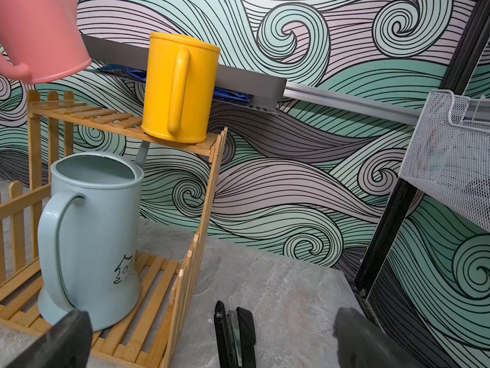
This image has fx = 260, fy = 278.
* **the pink can @ (x=30, y=19) relative offset (hand frame) (cm):** left by 20; up by 11; forward by 26
